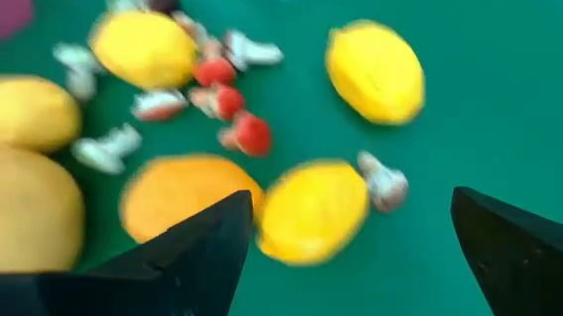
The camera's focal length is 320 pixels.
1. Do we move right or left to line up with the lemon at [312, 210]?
left
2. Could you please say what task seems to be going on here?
The gripper seems to be positioned to pick up or sort the fruit-like and mushroom-like items on the green surface.
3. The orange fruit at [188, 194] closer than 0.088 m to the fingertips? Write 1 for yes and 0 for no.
0
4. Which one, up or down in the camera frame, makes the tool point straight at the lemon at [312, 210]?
down
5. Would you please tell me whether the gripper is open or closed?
It is open.
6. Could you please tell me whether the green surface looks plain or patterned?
The green surface looks plain, with no obvious pattern.
